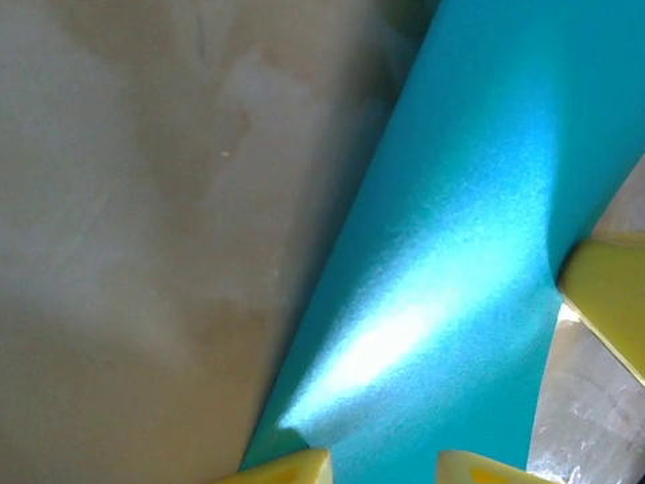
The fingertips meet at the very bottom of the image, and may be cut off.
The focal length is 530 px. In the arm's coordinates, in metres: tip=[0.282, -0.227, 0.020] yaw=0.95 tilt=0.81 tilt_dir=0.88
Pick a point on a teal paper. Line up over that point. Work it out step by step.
Teal paper: at (558, 61)
Going straight down, the gripper lands at: (350, 451)
Offset right in the image: about 0.051 m
Offset up in the image: about 0.065 m
Image right, in the arm's axes = (cos(yaw), sin(yaw)) = (cos(0.95), sin(0.95)) = (0.582, 0.813)
Image up, in the arm's axes = (-sin(yaw), cos(yaw)) = (-0.813, 0.582)
Move = offset right * image right + offset up * image up = 0.051 * (0.582, 0.813) + 0.065 * (-0.813, 0.582) = (-0.023, 0.079) m
Goal = tip + move = (0.282, -0.227) + (-0.023, 0.079) = (0.259, -0.148) m
Distance to move = sqrt((-0.023)^2 + 0.079^2) = 0.082 m
Lined up before moving (within 0.02 m)? 0.082 >= 0.02, so no
